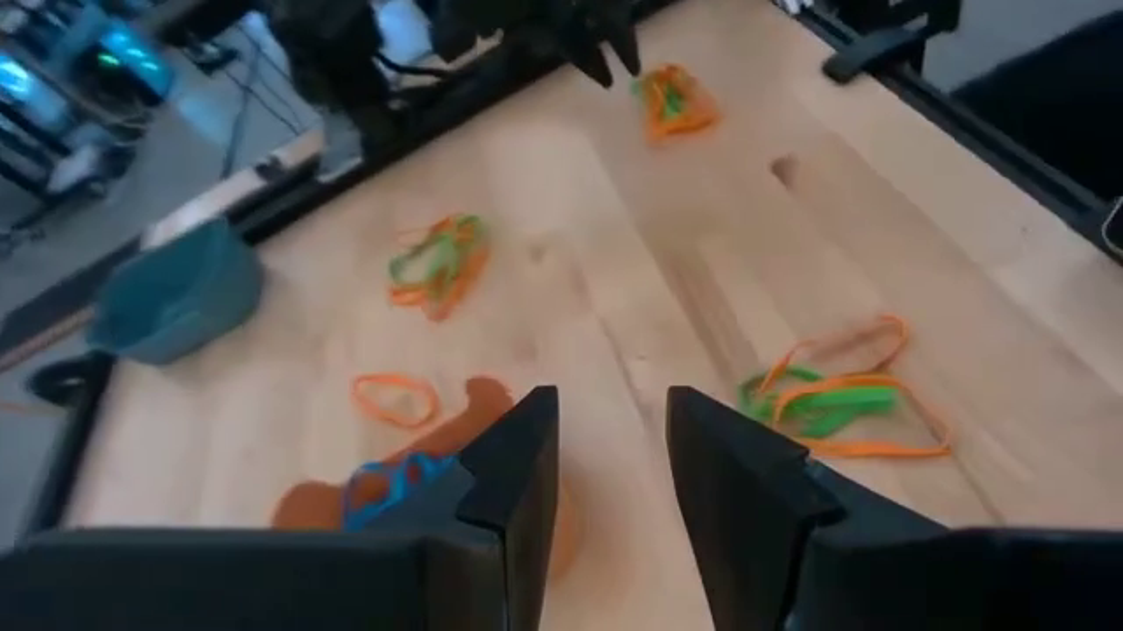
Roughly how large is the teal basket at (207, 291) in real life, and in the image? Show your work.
True size ≈ 16.4 cm
Opposite edges: (88, 342), (256, 258)
Size in the image = √((256 - 88)² + (342 - 258)²) = 188 px
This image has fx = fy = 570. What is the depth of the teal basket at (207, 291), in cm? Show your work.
Distance from the camera = focal length × true size / size in the image = 570 × 16.4 / 188 = 49.7 cm
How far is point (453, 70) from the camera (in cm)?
57.0
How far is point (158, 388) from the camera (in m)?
0.530
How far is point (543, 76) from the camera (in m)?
0.546
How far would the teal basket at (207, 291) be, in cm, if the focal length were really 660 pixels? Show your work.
Distance from the camera = focal length × true size / size in the image = 660 × 16.4 / 188 = 57.6 cm
